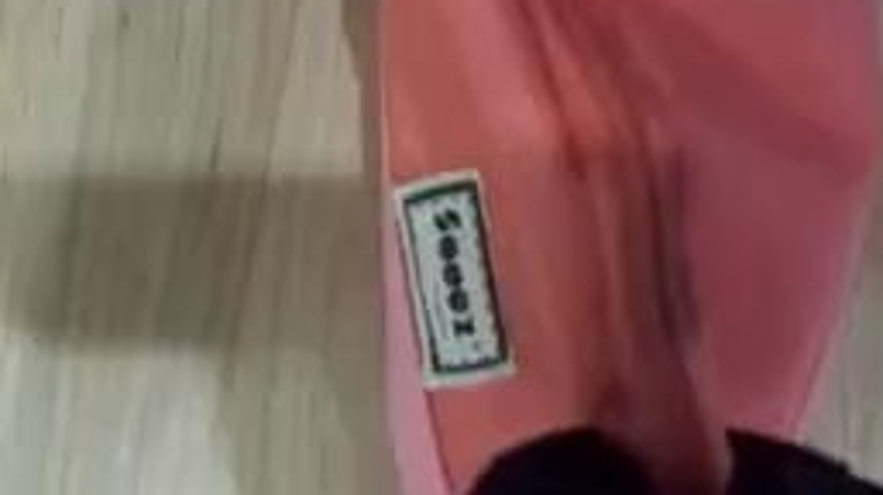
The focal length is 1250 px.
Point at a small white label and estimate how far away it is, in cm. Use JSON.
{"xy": [441, 201], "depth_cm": 19.9}
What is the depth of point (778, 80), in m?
0.21
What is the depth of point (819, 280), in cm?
21.5
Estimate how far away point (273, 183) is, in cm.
25.3
